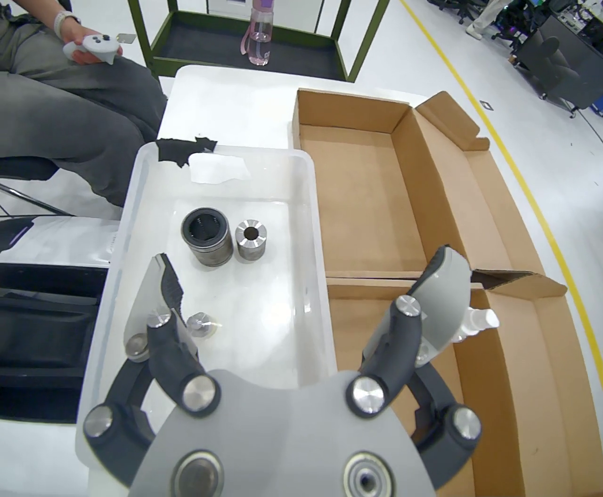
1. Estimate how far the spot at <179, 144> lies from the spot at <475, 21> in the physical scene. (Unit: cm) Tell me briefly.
Approximately 414 cm.
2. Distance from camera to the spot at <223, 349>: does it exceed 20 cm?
Yes
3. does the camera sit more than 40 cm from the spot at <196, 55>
Yes
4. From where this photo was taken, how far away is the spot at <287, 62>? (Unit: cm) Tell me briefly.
Roughly 82 cm.
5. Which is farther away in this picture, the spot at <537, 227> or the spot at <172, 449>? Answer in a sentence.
The spot at <537, 227> is the more distant one.
